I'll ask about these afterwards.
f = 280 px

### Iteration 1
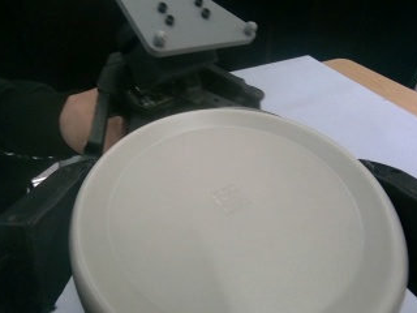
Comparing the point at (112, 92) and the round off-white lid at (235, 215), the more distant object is the point at (112, 92).
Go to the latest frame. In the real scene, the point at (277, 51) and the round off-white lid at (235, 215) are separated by 110 cm, point to point.
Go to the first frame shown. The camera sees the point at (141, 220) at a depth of 7 cm.

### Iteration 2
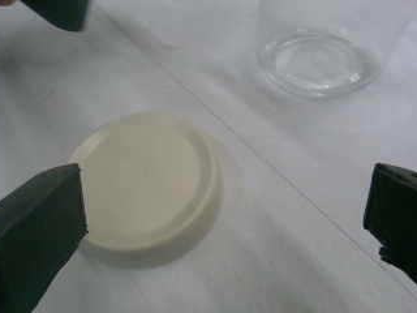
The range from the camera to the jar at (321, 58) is 21 cm.
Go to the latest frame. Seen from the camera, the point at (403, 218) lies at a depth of 7 cm.
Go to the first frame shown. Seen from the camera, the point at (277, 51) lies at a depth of 106 cm.
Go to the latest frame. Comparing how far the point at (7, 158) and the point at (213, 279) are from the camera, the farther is the point at (7, 158).
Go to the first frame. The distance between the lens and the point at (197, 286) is 6 cm.
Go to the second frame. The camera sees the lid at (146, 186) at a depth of 14 cm.
